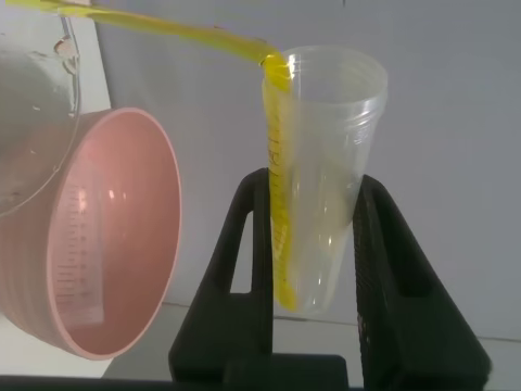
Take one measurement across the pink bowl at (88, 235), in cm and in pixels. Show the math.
True span ≈ 14.2 cm
Opposite edges: (16, 325), (175, 160)
Span in pixels = √((175 - 16)² + (325 - 160)²) = 229 px
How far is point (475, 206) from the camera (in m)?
0.315
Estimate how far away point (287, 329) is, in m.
0.419
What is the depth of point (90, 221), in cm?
24.7
